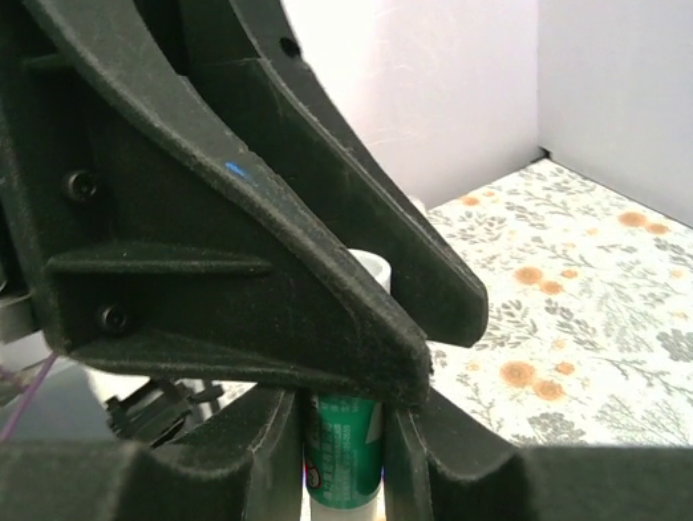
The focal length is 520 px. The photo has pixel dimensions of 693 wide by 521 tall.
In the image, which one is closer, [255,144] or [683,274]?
[255,144]

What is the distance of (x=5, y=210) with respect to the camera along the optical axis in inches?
4.17

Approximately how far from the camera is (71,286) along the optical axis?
0.357 feet

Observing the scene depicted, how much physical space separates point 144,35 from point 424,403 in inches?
3.36

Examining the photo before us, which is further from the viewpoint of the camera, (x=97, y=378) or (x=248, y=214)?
(x=97, y=378)

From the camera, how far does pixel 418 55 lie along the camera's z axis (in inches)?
32.82

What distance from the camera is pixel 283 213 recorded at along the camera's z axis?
9.1cm

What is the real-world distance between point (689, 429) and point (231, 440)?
0.583 metres

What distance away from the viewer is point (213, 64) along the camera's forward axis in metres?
0.124

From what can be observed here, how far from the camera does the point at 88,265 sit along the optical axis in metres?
0.104

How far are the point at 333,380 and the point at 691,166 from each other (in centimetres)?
83.1

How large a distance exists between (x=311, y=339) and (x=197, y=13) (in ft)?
0.268

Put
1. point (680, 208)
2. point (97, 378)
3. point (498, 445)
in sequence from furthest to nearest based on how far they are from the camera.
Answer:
1. point (680, 208)
2. point (97, 378)
3. point (498, 445)

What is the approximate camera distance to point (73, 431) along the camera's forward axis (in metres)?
0.690

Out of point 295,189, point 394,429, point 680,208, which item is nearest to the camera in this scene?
point 394,429

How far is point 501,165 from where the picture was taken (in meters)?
1.019

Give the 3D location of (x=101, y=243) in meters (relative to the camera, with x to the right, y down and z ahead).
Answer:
(-0.052, -0.004, 0.112)

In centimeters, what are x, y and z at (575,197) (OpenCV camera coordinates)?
(38.2, -10.5, 86.9)

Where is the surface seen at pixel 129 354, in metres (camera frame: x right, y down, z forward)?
(-0.047, 0.020, 0.112)

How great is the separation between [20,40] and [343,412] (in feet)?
0.306

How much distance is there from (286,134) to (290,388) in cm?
5.6

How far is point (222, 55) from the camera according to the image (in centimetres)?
12.2
